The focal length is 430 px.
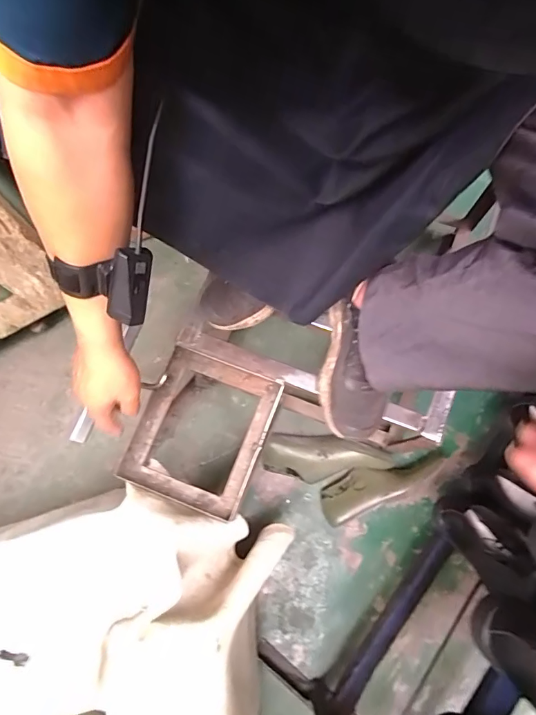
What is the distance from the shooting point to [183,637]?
51.1 centimetres

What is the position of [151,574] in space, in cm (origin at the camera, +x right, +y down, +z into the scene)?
(-14.8, 27.6, 54.2)

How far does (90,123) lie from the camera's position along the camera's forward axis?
323mm

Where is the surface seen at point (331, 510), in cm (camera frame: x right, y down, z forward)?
(12.4, 30.1, 83.8)

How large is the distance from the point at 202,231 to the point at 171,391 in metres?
0.276

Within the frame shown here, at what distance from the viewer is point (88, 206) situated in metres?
0.353

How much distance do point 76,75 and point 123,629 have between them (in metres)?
0.567

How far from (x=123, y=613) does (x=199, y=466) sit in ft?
1.278

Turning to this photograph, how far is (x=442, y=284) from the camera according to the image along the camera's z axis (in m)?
0.413

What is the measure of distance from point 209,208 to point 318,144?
0.451 ft

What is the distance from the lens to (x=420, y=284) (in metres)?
0.460

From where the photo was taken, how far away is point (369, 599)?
0.835 metres

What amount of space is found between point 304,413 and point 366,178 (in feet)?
1.719

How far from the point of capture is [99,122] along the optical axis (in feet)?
1.071

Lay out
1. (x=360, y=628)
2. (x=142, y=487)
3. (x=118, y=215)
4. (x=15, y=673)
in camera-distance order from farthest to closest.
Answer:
1. (x=360, y=628)
2. (x=142, y=487)
3. (x=15, y=673)
4. (x=118, y=215)

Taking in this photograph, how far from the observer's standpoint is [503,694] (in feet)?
1.479

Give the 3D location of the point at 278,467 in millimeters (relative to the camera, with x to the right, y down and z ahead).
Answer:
(21, 224, 873)

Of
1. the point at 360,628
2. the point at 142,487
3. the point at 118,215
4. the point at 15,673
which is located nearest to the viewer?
the point at 118,215

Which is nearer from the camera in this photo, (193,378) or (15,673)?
(15,673)

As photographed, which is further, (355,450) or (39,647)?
(355,450)

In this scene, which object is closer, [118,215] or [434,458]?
[118,215]

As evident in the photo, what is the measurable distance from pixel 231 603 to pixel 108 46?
59.5 centimetres

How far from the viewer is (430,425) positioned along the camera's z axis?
2.070ft
